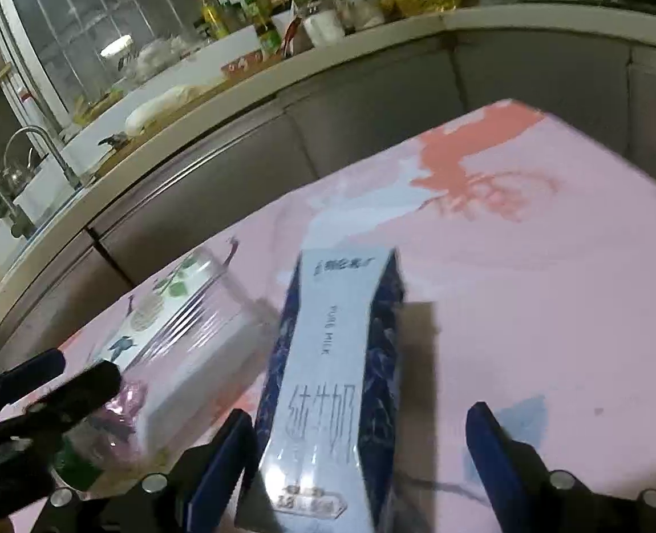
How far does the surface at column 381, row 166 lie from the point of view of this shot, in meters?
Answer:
Maybe 0.323 meters.
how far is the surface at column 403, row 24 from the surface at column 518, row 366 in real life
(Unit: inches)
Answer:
~25.6 inches
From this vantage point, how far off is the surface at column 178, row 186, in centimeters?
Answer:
Estimated at 53.5 centimeters.
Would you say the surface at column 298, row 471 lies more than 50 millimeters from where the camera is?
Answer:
yes
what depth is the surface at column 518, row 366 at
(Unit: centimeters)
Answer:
The depth is 13.2 centimeters.
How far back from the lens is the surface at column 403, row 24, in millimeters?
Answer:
It's roughly 537 millimeters from the lens.
